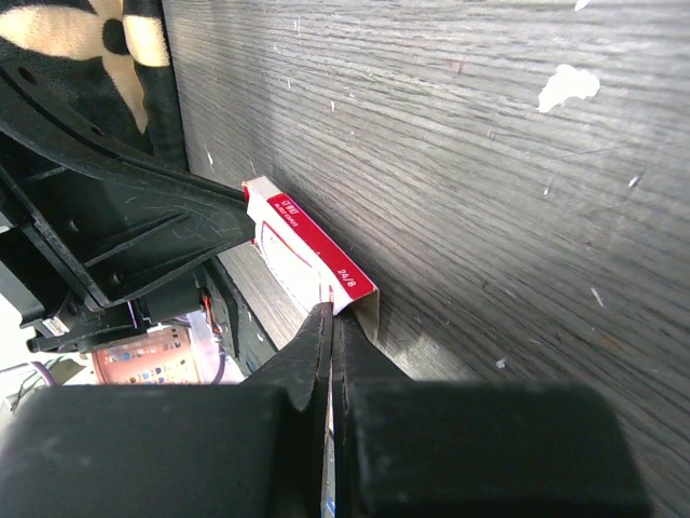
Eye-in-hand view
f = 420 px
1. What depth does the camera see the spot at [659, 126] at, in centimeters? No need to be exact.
6cm
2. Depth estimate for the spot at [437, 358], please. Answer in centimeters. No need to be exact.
13cm
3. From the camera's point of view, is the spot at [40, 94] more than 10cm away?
yes
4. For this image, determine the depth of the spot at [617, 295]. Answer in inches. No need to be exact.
3in
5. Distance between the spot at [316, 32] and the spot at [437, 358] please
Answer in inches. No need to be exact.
4in
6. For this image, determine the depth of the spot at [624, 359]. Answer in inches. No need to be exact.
3in
